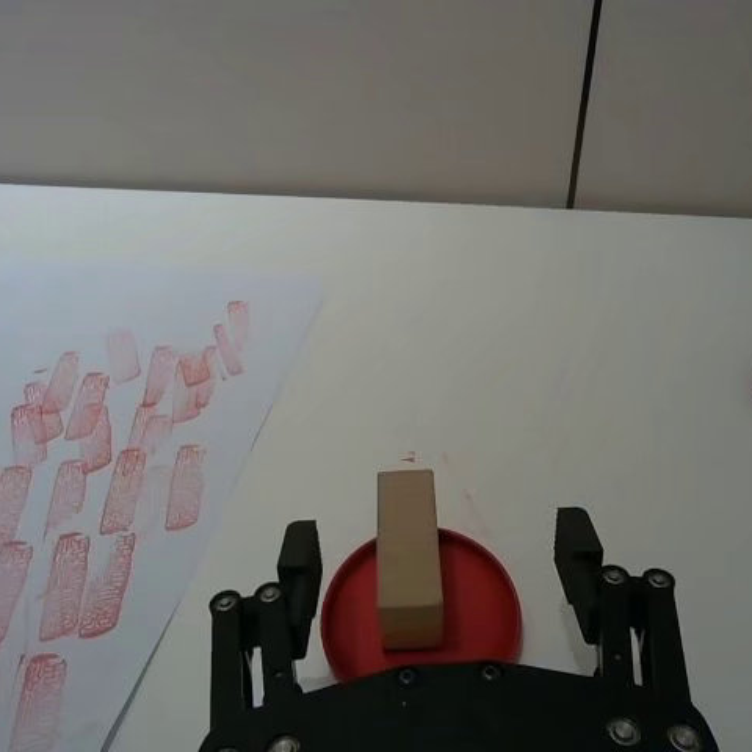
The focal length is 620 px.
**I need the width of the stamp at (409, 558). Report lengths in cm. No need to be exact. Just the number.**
2

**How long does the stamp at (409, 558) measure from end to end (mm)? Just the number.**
54

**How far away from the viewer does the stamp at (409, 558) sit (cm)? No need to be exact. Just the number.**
18

